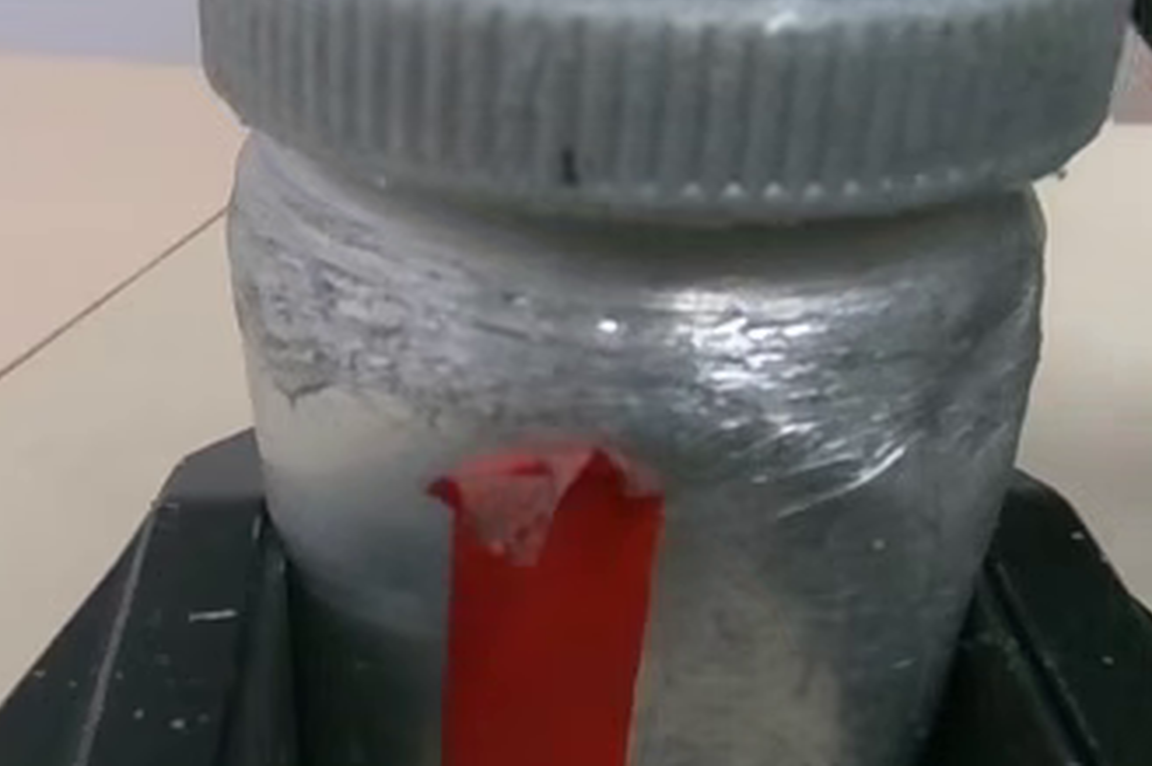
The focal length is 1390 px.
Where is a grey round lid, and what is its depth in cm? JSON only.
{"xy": [656, 22], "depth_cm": 5.3}
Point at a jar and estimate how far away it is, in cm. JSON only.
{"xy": [656, 141], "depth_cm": 5.4}
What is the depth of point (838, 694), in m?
0.066
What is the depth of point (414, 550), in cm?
6.5
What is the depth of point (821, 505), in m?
0.061
